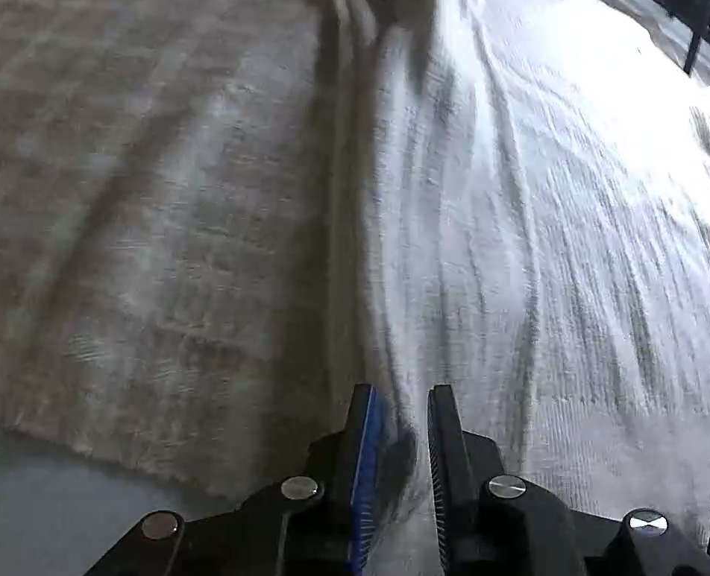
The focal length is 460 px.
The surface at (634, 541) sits 0.055 m from the camera.
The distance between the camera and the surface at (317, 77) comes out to 0.213 m.
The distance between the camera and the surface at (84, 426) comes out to 0.122 m.
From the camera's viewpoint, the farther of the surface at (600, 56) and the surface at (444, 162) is the surface at (600, 56).
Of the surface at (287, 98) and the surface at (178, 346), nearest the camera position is the surface at (178, 346).
